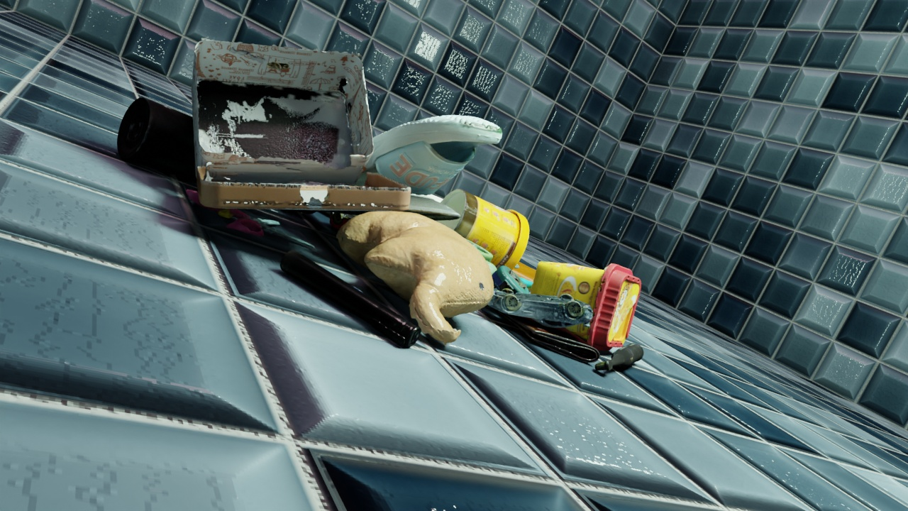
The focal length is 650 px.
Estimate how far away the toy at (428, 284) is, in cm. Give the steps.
Endpoints: (349, 219), (459, 335)
Actual span ≈ 15.4 cm
Span in pixels = sqrt((459 - 349)^2 + (335 - 219)^2) = 160 px
Distance = focal length * actual span / span in pixels = 650 * 15.4 / 160 = 62.6 cm
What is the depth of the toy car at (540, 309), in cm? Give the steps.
Endpoints: (487, 305), (593, 313)
Actual span ≈ 12.2 cm
Span in pixels = sqrt((593 - 487)^2 + (313 - 305)^2) = 106 px
Distance = focal length * actual span / span in pixels = 650 * 12.2 / 106 = 74.8 cm
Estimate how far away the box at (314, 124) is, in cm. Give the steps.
Endpoints: (197, 187), (410, 189)
Actual span ≈ 21.1 cm
Span in pixels = sqrt((410 - 197)^2 + (189 - 187)^2) = 213 px
Distance = focal length * actual span / span in pixels = 650 * 21.1 / 213 = 64.4 cm
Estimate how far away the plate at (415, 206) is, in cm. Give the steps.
Endpoints: (340, 212), (455, 219)
Actual span ≈ 13.6 cm
Span in pixels = sqrt((455 - 340)^2 + (219 - 212)^2) = 115 px
Distance = focal length * actual span / span in pixels = 650 * 13.6 / 115 = 76.9 cm
